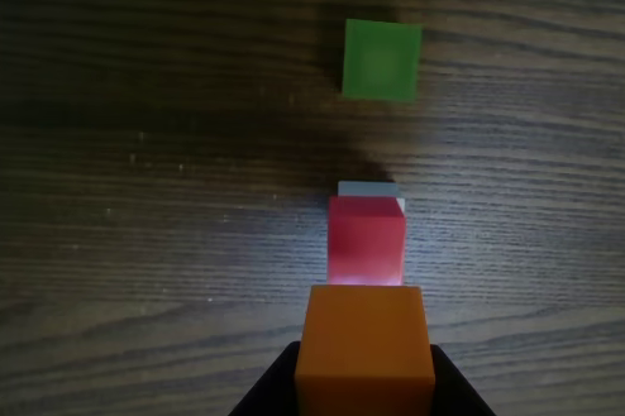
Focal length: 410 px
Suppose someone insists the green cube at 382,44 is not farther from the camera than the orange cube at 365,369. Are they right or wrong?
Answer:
Wrong.
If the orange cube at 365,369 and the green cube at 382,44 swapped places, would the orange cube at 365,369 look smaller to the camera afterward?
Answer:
Yes.
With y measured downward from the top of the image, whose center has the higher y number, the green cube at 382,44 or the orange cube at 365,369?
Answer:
The orange cube.
